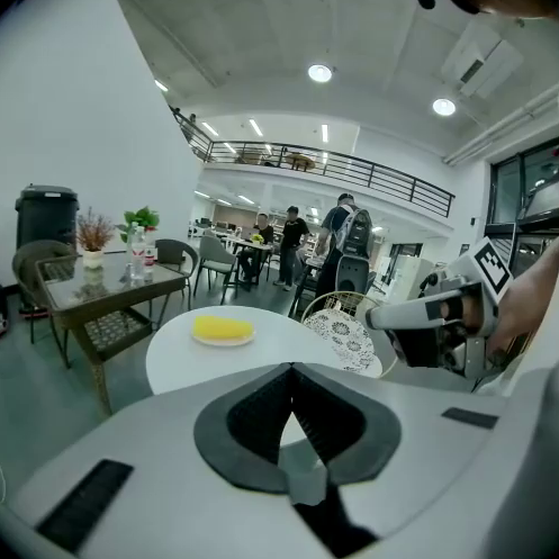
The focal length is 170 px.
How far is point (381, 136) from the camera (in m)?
3.691
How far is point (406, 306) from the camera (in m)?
0.162
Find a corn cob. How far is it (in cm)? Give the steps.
Position in the image: (224, 328)
Edge pixels: (192, 327), (252, 327)
Size in the image = 252 - 192 = 60 px
True size: about 15.8 cm
Depth = focal length * true size / size in the image = 170 * 15.8 / 60 = 44.8 cm
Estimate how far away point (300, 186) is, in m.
4.160
